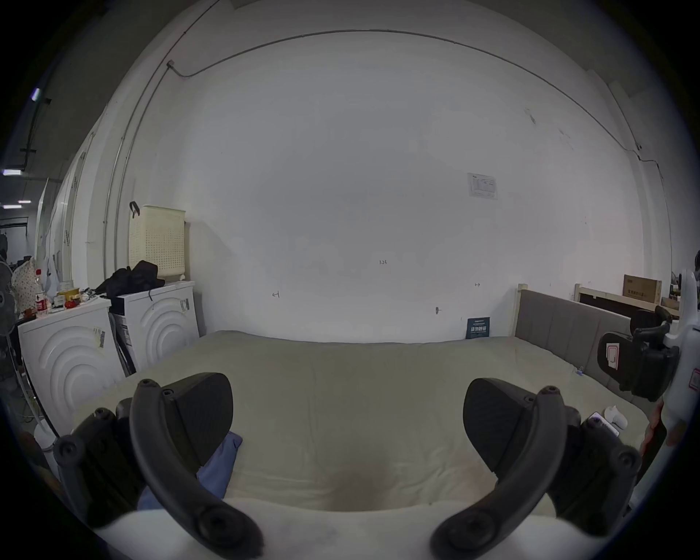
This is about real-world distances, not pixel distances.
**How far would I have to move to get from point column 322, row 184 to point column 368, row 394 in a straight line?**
108.6 centimeters

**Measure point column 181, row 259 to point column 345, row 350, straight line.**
125.5 centimeters

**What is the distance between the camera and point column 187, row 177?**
114.4 centimeters

